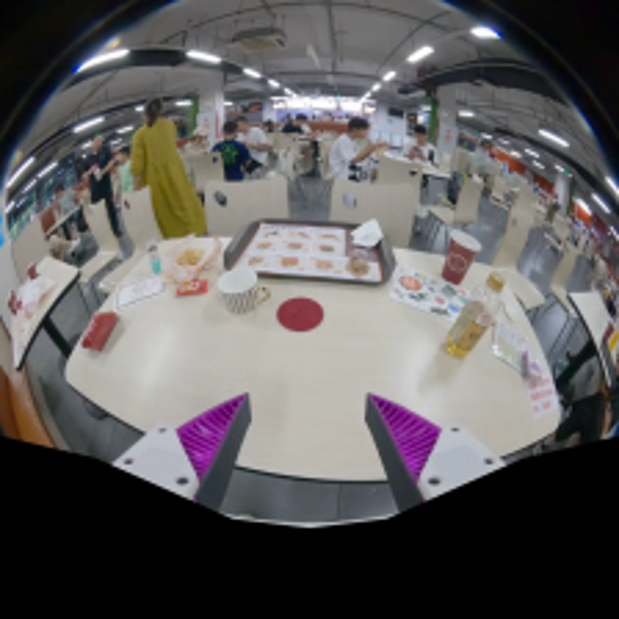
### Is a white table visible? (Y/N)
Y.

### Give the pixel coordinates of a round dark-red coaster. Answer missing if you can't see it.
<299, 313>

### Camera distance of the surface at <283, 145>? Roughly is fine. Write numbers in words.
Three hundred twenty-one centimetres.

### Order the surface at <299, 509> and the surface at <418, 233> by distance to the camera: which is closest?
The surface at <299, 509>.

